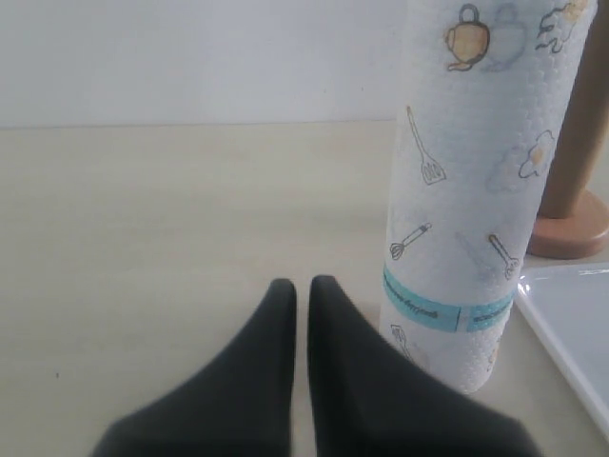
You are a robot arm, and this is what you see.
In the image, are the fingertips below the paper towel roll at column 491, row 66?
yes

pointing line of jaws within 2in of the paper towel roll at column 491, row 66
no

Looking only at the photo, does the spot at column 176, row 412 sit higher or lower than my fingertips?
lower

